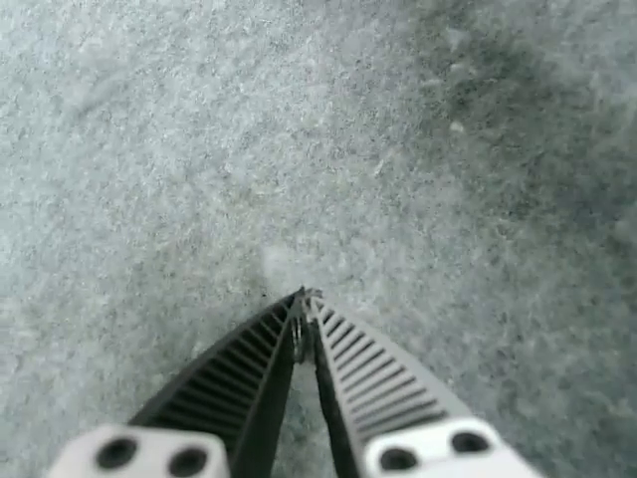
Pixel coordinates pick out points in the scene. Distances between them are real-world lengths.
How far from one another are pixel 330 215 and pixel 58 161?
0.175 meters

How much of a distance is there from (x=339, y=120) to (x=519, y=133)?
0.071m

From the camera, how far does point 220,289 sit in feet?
0.625

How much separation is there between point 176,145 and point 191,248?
0.057 metres

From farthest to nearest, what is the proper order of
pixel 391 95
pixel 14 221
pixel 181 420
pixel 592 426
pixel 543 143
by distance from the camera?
1. pixel 14 221
2. pixel 391 95
3. pixel 543 143
4. pixel 592 426
5. pixel 181 420

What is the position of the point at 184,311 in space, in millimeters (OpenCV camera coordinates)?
(-58, 31, 194)

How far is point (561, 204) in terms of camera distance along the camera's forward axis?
0.150m

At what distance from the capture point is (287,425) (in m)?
0.163

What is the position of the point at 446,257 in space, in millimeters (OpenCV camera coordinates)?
(45, 6, 159)

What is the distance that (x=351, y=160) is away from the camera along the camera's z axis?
0.606ft

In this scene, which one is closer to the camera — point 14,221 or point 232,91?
point 232,91

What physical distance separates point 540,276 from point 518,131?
0.174 ft

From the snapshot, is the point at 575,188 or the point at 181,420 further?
the point at 575,188

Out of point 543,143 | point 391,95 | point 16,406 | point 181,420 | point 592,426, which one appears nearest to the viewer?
point 181,420

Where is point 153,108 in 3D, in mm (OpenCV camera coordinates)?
(-87, -70, 240)

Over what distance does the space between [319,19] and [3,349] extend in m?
0.229

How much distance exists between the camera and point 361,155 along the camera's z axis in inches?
7.22

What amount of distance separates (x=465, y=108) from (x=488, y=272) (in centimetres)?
6.5

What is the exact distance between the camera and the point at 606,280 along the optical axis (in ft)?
0.456

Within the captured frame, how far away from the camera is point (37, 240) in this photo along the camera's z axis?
24.5cm

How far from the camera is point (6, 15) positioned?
0.331 metres

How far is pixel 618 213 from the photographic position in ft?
0.467

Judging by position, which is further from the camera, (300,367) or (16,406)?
(16,406)
